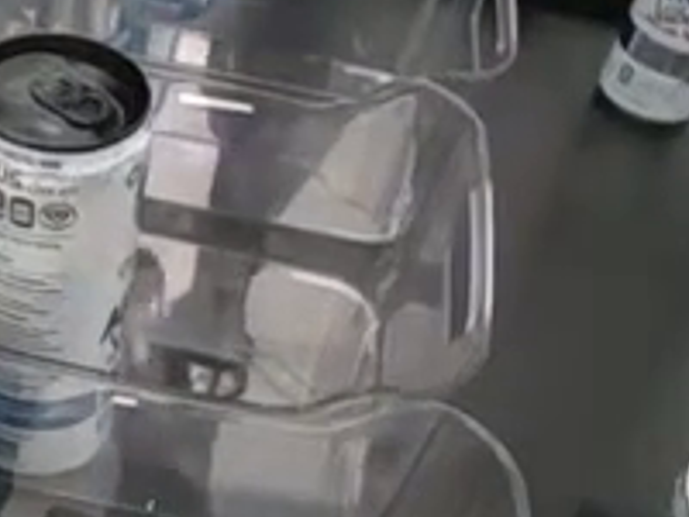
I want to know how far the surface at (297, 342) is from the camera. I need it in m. 0.49
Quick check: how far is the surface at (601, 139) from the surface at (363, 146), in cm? 15
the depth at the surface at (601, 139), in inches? 26
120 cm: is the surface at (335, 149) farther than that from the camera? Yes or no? No.
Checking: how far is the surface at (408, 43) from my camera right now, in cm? 69
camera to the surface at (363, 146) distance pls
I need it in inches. 23
